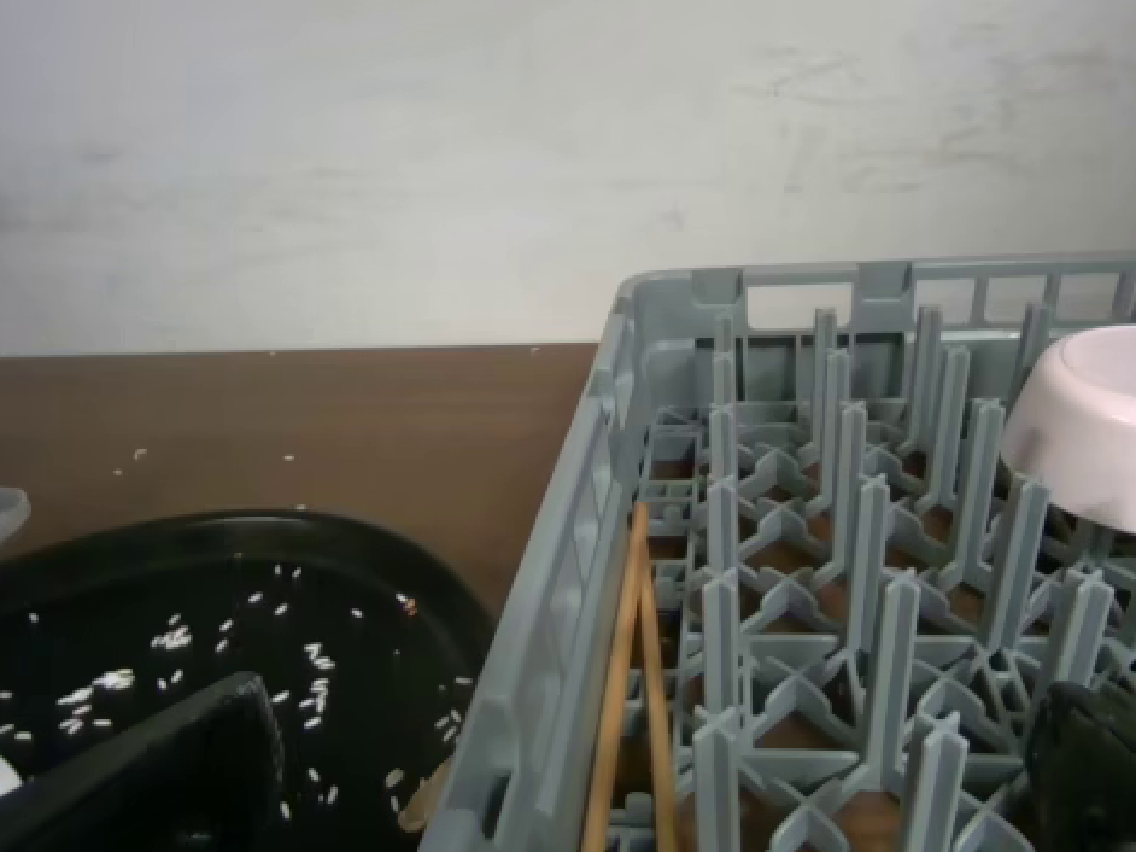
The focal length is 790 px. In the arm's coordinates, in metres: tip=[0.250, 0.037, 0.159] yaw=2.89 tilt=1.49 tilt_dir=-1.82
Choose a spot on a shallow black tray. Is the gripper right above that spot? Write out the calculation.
Shallow black tray: at (109, 582)
Going straight down, the gripper lands: below the picture
Error right in the picture ≈ -0.291 m
Error up in the picture ≈ 0.246 m
Picture right, in the arm's axes = (cos(yaw), sin(yaw)) = (cos(2.89), sin(2.89)) = (-0.969, 0.249)
Picture up, in the arm's axes = (-sin(yaw), cos(yaw)) = (-0.249, -0.969)
Move = error right × picture right + error up × picture up = -0.291 × (-0.969, 0.249) + 0.246 × (-0.249, -0.969) = (0.221, -0.311) m
Goal = tip + move = (0.250, 0.037) + (0.221, -0.311) = (0.471, -0.274) m
Length of the move = √(0.221² + (-0.311)²) = 0.382 m
Lined up (within 0.02 m)? 0.382 ≥ 0.02, so no
